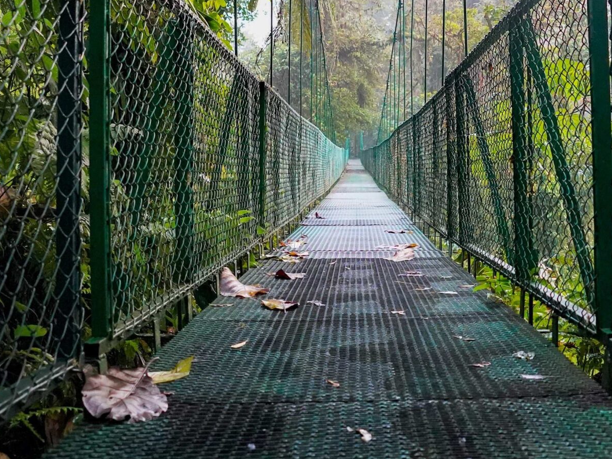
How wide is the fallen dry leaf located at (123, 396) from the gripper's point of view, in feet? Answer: 0.4 feet
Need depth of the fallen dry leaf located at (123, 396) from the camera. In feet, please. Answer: 6.1 feet
